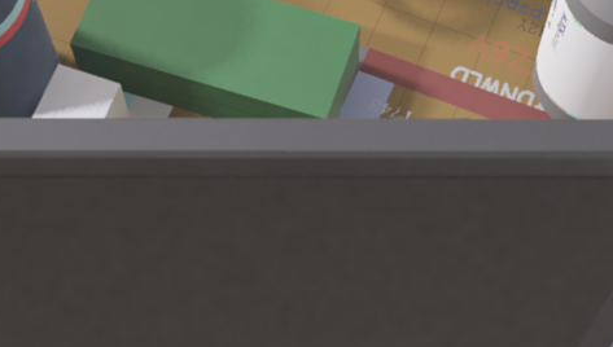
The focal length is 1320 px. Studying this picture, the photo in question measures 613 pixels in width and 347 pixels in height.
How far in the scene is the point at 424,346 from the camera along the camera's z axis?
346 mm

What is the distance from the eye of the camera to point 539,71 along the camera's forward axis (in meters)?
0.673

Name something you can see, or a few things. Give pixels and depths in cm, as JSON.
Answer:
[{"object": "block", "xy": [213, 45], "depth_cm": 66.1}]

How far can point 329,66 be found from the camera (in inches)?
25.80

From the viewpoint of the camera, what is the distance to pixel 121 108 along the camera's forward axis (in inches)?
26.40

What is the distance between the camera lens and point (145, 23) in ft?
2.186

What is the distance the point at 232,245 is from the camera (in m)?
0.279

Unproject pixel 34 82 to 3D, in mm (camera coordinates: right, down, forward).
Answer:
(-130, -44, 642)

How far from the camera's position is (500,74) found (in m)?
0.694

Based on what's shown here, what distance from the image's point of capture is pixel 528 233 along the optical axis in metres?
0.273
